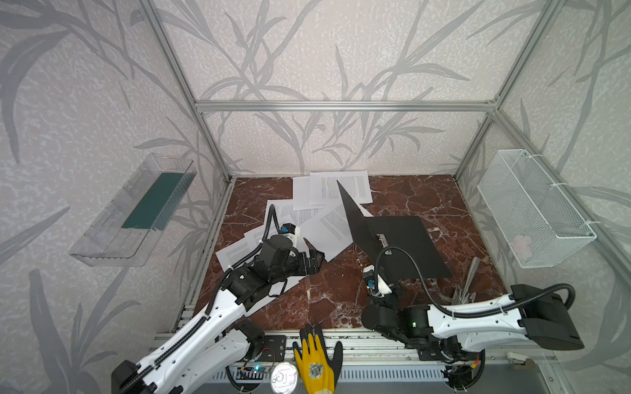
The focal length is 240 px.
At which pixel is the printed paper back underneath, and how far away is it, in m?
(301, 186), 1.189 m
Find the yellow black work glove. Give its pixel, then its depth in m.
(311, 345), 0.739 m
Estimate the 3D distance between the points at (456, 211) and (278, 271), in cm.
87.4
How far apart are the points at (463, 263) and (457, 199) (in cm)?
33.9
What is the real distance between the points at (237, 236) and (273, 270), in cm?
49.8
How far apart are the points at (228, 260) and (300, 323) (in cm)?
37.4
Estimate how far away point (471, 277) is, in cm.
89.2
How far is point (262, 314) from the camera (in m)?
0.826
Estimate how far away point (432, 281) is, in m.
0.897
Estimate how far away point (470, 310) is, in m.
0.521
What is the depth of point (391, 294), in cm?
66.9
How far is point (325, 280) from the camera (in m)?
0.899
